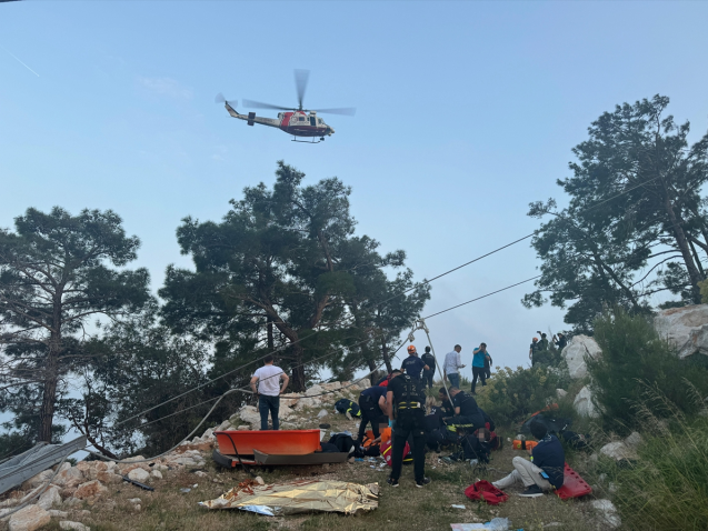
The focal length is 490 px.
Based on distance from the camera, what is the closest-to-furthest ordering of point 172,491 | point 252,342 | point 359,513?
point 359,513 → point 172,491 → point 252,342

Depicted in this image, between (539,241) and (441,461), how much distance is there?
16.3 metres

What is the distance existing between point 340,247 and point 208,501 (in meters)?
19.1

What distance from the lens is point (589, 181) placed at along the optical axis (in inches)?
845

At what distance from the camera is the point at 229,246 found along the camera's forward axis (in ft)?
71.9

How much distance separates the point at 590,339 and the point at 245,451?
12.5m

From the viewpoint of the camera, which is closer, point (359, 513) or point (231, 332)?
point (359, 513)

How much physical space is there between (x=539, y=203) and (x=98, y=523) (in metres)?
21.8

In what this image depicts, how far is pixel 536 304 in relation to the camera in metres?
22.1

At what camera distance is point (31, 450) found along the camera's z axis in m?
8.11

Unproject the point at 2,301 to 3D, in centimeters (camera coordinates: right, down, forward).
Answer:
(-1242, 128, 1736)

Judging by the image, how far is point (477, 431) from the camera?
27.9ft

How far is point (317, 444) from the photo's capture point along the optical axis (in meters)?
7.41

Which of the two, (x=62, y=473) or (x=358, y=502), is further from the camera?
(x=62, y=473)

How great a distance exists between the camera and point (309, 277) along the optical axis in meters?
23.0

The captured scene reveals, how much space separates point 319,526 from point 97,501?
2.95 meters

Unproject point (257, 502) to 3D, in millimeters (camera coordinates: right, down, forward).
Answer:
(-1114, 2731, 5645)

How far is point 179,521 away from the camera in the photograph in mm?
5205

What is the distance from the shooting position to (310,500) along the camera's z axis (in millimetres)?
5610

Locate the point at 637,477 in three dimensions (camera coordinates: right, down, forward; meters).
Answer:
(2.86, 2.14, 4.94)

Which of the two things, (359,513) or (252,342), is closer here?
(359,513)

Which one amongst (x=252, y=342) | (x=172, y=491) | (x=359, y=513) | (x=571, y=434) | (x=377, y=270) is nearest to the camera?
(x=359, y=513)

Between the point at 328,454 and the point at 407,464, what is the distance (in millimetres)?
1355
